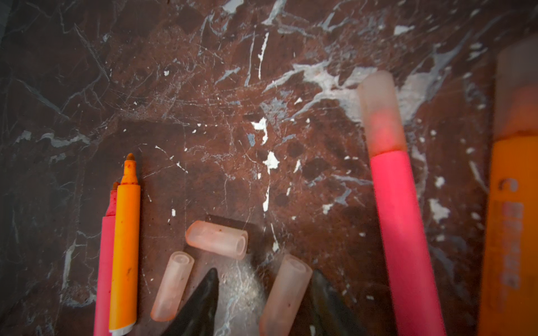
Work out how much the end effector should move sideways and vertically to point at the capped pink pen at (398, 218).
right by 58 mm; up by 35 mm
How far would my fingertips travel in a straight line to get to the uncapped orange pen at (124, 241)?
roughly 110 mm
